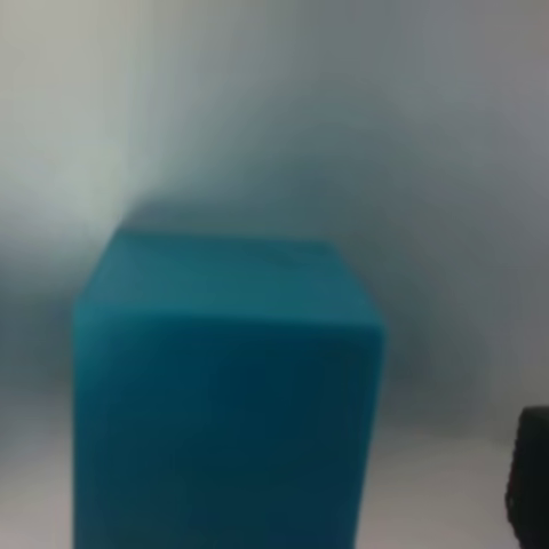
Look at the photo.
How far must the arm move sideways so the gripper is aligned with the blue block at (x=229, y=353), in millimetres? Answer in a sentence.

Seen from the wrist camera, the blue block at (x=229, y=353) is offset from the fingertips by 2 millimeters to the right.

What vertical correction in the tool frame aligns the tool tip with the blue block at (x=229, y=353), in millimetres? Answer in a sentence.

To bring the jaws onto the blue block at (x=229, y=353) vertically in the wrist view, the gripper should travel 27 millimeters up.

